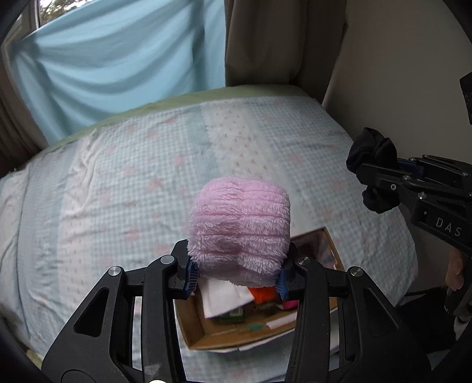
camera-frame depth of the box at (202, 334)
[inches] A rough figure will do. 10 inches
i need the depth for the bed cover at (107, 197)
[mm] 448 millimetres
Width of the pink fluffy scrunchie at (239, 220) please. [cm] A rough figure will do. 5 centimetres
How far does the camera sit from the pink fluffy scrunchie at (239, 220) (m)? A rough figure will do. 0.09 metres
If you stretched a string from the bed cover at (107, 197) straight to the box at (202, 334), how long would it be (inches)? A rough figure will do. 18 inches
